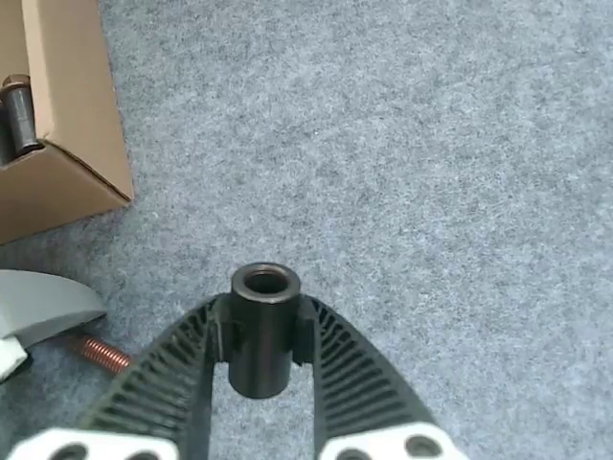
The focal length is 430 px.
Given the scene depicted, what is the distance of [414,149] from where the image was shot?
0.685 feet

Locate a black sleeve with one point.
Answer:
(263,287)

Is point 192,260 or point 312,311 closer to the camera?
point 312,311

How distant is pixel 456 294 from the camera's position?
0.618 feet

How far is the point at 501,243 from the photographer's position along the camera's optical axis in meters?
0.193

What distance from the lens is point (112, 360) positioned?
18.3cm

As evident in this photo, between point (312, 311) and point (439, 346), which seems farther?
point (439, 346)

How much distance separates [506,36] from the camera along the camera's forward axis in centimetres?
22.3

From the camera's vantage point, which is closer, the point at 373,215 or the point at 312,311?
the point at 312,311

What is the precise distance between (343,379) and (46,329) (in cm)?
11.0

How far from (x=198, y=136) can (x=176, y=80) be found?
37 mm

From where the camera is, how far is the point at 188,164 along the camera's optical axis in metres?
0.215

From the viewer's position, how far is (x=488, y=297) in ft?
0.614

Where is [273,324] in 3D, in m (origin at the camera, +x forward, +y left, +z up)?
(0.117, 0.011, -0.026)

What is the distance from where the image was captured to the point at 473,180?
0.664 feet

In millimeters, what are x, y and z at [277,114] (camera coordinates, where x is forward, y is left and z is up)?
(220, 18, 59)

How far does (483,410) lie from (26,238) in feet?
0.724

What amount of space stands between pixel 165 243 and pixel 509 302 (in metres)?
0.157
